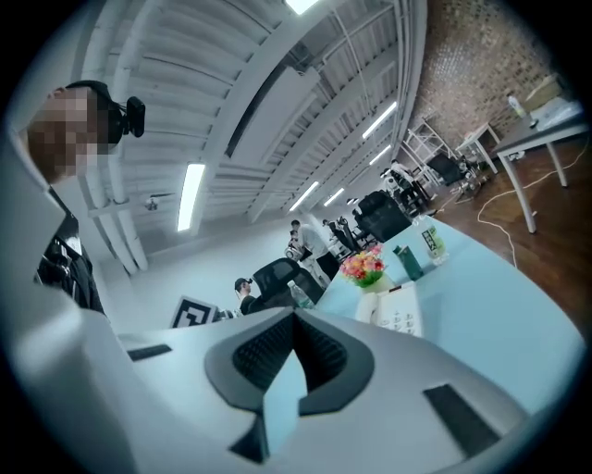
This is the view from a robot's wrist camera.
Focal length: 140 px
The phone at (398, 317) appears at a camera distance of 24 centimeters.
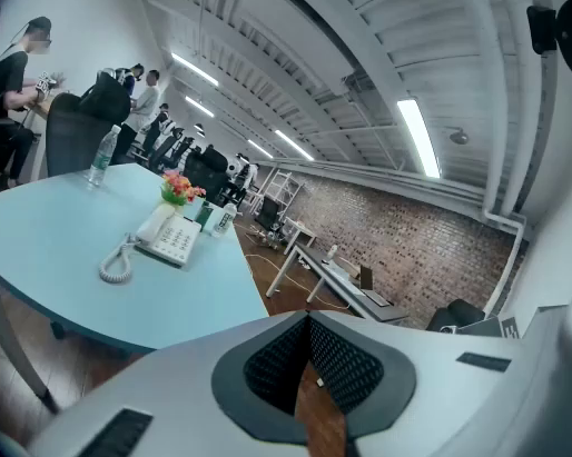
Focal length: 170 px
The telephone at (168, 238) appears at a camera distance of 46 centimeters.
